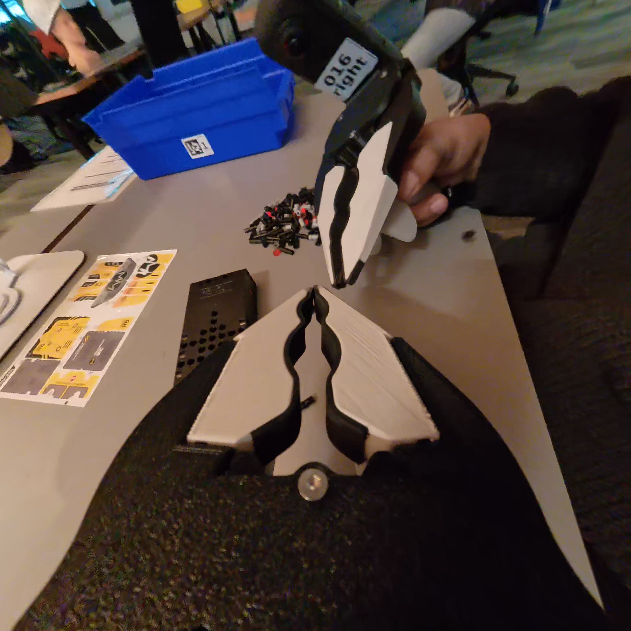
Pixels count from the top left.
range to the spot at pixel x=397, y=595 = 3.9 cm.
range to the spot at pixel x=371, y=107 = 17.9 cm.
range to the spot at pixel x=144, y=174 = 46.6 cm.
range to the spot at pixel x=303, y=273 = 25.8 cm.
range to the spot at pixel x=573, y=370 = 15.3 cm.
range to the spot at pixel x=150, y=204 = 41.8 cm.
